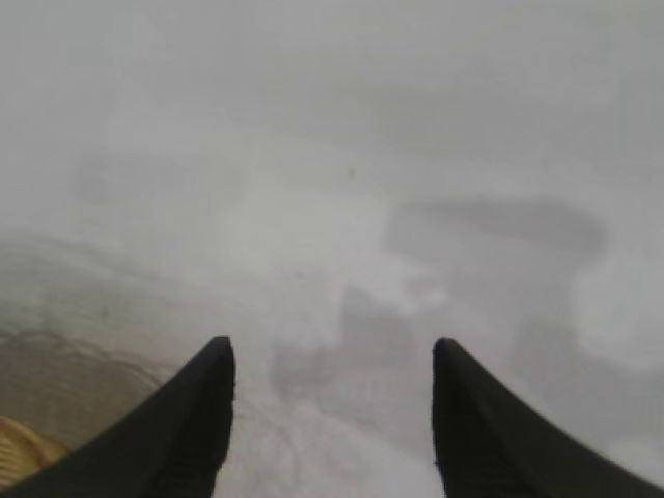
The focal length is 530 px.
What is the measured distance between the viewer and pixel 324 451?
220mm

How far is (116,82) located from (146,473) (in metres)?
0.24

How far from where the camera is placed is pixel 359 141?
8.96 inches

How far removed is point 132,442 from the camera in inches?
3.07

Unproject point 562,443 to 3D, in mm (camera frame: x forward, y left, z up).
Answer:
(80, -34, -31)

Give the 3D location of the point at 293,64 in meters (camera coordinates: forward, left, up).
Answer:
(0.240, 0.019, 0.078)

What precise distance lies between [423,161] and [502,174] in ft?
0.10

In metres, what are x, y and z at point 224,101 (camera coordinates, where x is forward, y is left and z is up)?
(0.249, 0.052, 0.064)

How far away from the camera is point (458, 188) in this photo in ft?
0.70

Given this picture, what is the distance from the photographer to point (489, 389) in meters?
0.10

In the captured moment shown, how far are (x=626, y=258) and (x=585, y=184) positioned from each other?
0.101ft

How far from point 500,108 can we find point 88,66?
0.669ft

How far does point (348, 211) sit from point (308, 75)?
0.07 meters

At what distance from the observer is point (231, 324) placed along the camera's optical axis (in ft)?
0.78

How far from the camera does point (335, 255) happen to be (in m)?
0.23

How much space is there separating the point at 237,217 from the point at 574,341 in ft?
0.48

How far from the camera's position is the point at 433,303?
212 mm

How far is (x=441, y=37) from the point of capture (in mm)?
222
